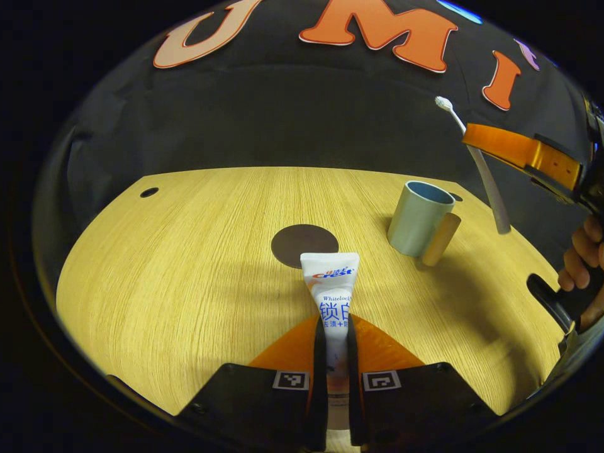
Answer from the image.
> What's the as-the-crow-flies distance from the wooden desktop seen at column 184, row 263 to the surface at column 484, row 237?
around 24.7 inches
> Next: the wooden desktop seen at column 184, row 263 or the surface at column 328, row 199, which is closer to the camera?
the wooden desktop seen at column 184, row 263
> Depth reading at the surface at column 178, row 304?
around 8.1 inches
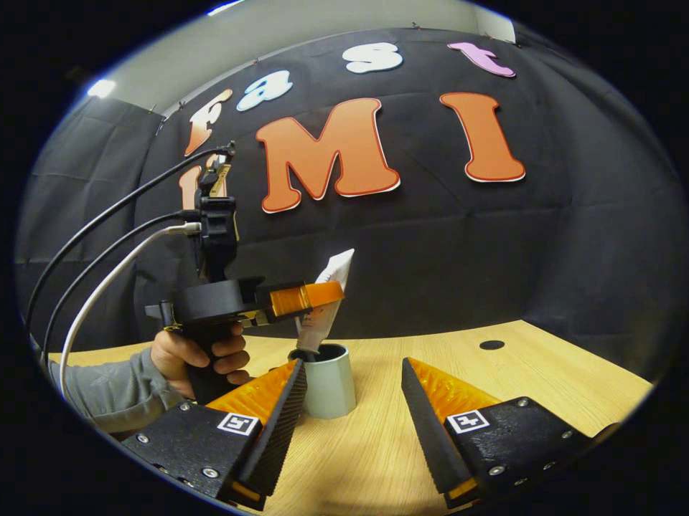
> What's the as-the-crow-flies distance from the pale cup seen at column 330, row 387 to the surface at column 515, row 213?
around 19.9 inches
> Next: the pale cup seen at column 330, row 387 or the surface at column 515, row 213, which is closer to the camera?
the pale cup seen at column 330, row 387
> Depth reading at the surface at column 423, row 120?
around 16.2 inches
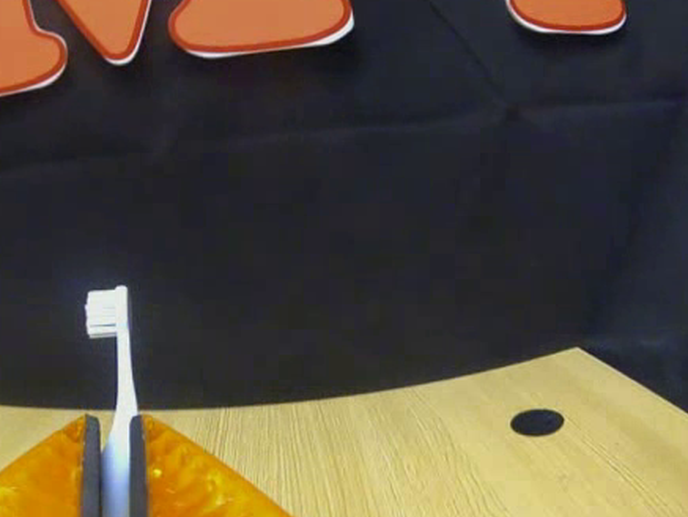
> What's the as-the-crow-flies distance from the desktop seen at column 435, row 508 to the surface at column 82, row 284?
around 14.5 inches
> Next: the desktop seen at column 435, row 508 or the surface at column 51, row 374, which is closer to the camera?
the desktop seen at column 435, row 508
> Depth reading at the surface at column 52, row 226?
around 14.8 inches
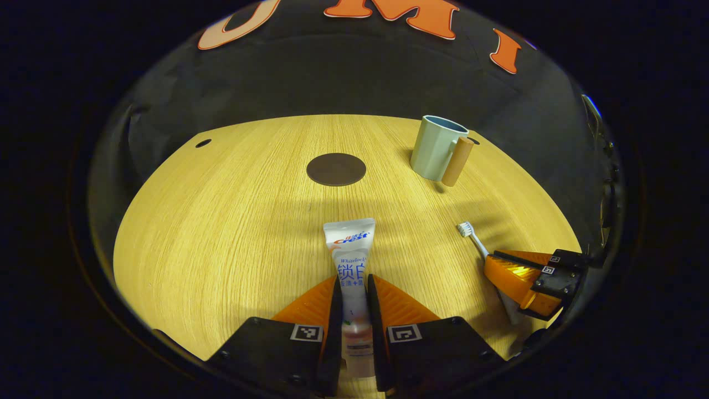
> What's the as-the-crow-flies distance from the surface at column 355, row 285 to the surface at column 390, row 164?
around 9.5 inches
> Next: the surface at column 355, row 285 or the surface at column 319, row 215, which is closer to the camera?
the surface at column 355, row 285
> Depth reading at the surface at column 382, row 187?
around 10.0 inches
